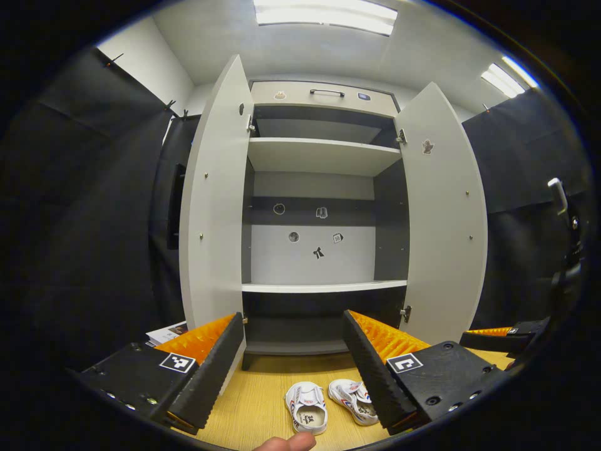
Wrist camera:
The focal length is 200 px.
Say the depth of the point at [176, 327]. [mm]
521
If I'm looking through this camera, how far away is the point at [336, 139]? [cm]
76.3
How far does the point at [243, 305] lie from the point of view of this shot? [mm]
483
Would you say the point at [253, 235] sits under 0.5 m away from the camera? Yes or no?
No.
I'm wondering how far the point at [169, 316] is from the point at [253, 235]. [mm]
712
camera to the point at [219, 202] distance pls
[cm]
32.9
